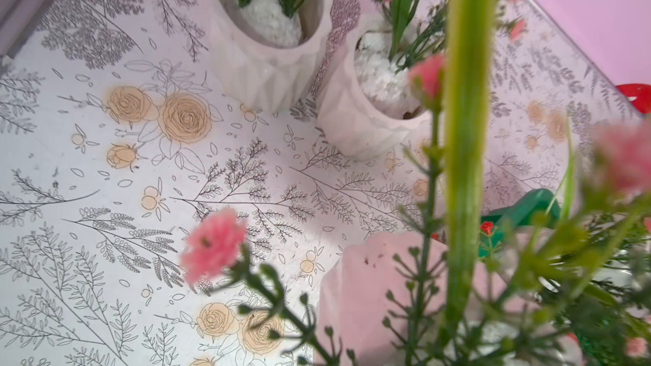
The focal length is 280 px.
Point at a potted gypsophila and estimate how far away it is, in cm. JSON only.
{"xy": [271, 26], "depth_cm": 19.8}
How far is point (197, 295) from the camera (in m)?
0.229
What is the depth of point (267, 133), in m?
0.250
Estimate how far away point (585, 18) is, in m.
0.374
